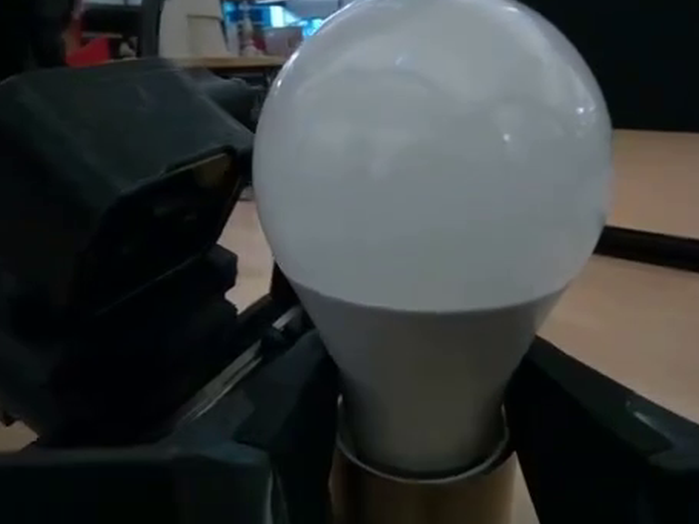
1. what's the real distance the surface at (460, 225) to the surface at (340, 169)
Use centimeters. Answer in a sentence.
Going straight from the surface at (460, 225) to the surface at (340, 169) covers 1.8 cm.
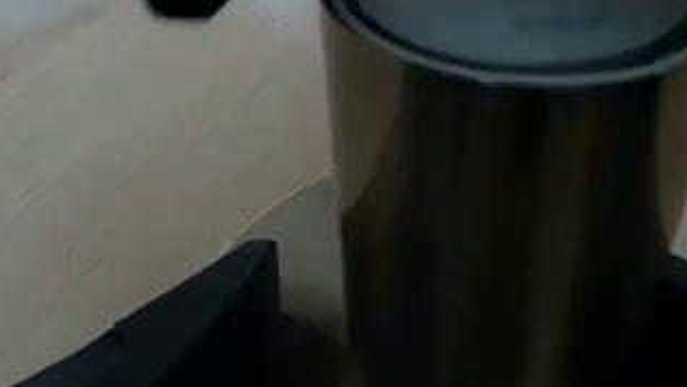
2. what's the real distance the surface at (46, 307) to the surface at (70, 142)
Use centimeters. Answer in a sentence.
Going straight from the surface at (46, 307) to the surface at (70, 142) covers 5.1 cm.
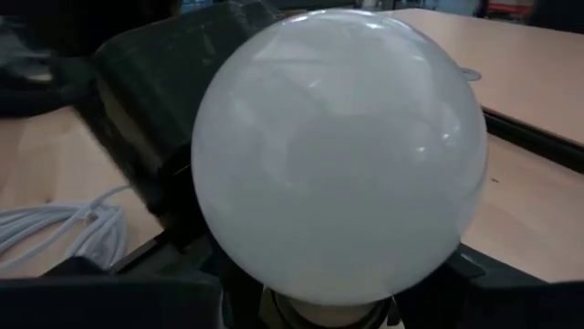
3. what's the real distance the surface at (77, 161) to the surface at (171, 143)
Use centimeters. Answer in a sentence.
Going straight from the surface at (77, 161) to the surface at (171, 143) covers 33.0 cm.
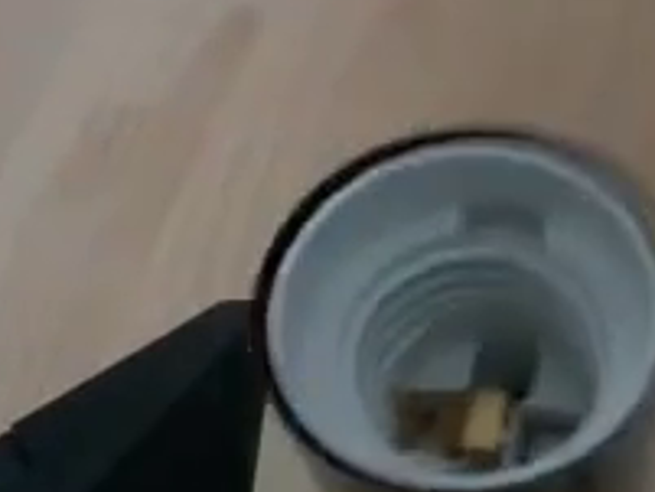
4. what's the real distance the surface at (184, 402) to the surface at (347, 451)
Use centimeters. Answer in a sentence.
Going straight from the surface at (184, 402) to the surface at (347, 451) covers 2.0 cm.
